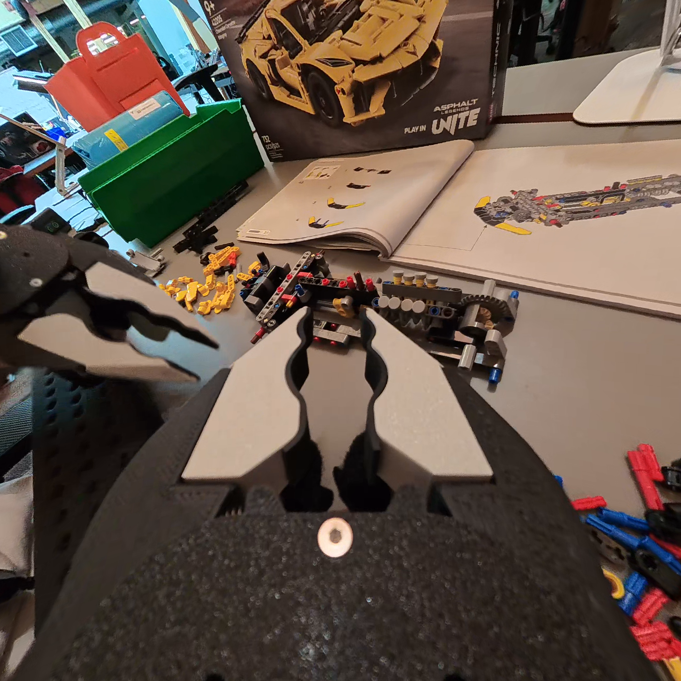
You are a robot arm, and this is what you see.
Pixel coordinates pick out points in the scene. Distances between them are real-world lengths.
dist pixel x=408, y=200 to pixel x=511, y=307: 154 millimeters
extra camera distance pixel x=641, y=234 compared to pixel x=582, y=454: 57 millimeters
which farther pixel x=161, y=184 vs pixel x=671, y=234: pixel x=161, y=184
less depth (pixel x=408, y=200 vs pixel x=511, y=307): pixel x=511, y=307
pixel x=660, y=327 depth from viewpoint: 161 millimeters
